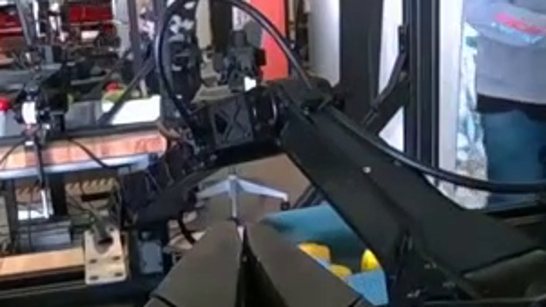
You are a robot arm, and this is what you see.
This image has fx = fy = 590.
Does point 100,122 lie farther from the camera than point 380,126?
A. No
B. Yes
B. Yes
How far is point 356,19 located from point 351,267?
A. 5.596 meters
B. 3.487 meters
B. 3.487 meters
Could you check if point 314,235 is closer to the camera than 0.4 meters?
A. Yes
B. No
B. No
How distant is point 289,93 from point 314,235?
A. 0.375 meters
B. 0.207 meters
A. 0.375 meters
Range to point 351,267?
A. 0.711 meters
B. 0.258 meters
C. 0.362 meters
D. 0.507 meters
A. 0.711 meters
depth from camera for point 356,19
A. 19.213 meters
B. 4.013 meters
C. 8.781 meters
B. 4.013 meters
Check whether point 289,93 lies at a greater depth than point 175,287.
A. No
B. Yes
B. Yes
